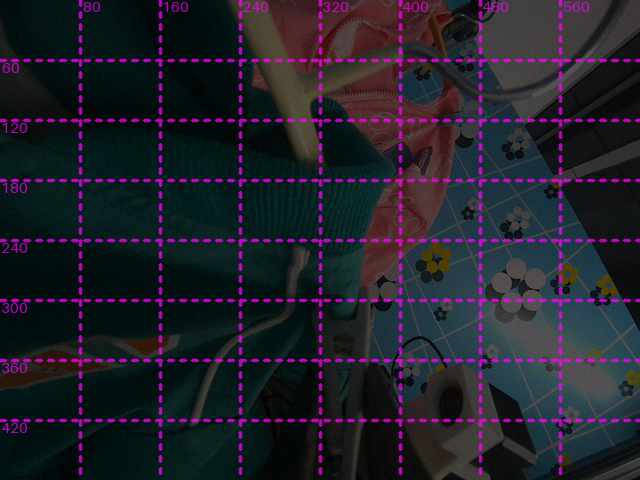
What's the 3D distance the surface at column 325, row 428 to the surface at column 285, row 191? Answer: 56 mm.
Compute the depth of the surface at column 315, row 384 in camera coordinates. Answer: 83 mm.
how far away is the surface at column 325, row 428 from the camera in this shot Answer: 69 mm.
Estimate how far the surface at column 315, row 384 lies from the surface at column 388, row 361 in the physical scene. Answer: 667 mm.
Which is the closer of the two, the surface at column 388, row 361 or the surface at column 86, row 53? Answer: The surface at column 86, row 53.
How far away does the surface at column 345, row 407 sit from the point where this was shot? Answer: 75 mm.
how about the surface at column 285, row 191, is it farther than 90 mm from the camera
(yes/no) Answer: No.
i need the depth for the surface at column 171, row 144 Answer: 64 mm.
